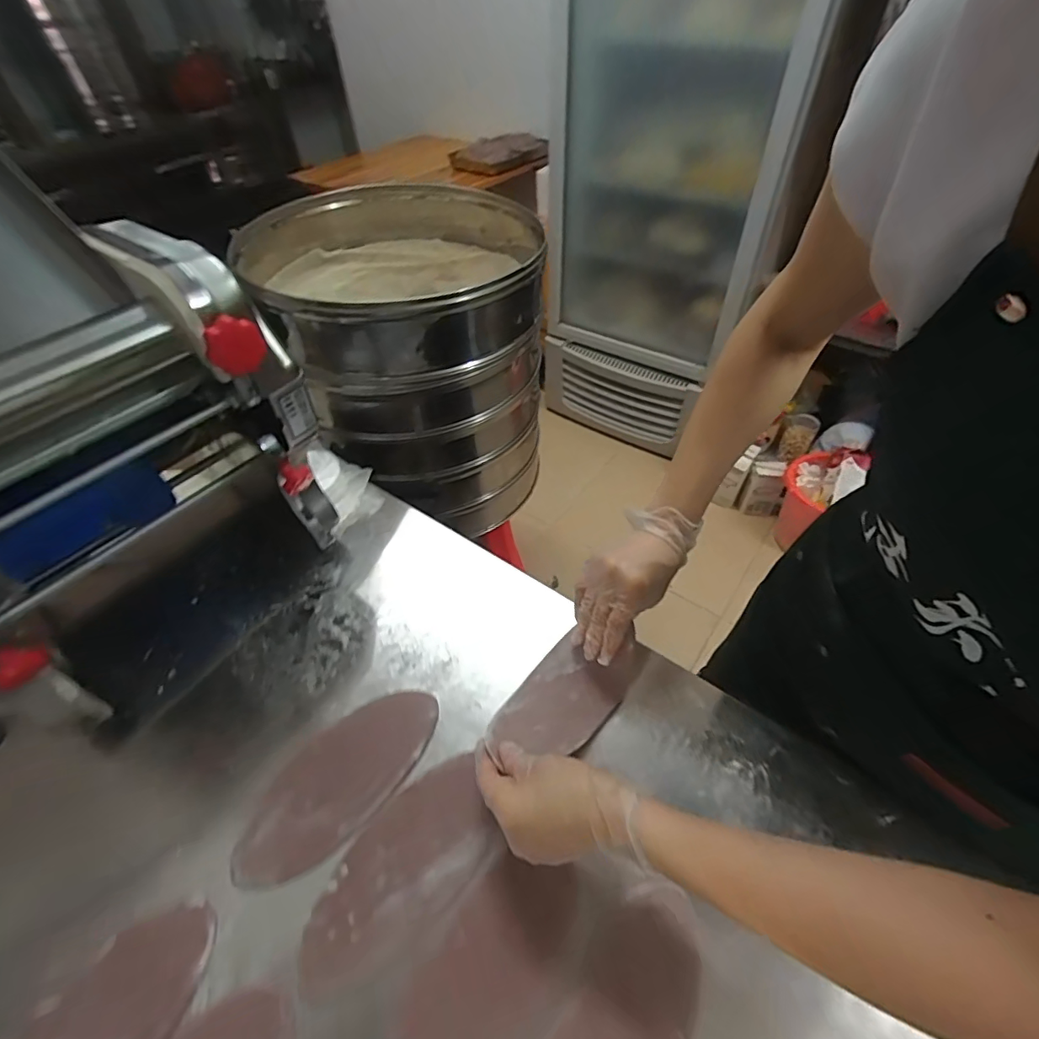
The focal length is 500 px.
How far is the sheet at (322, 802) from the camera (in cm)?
46.9
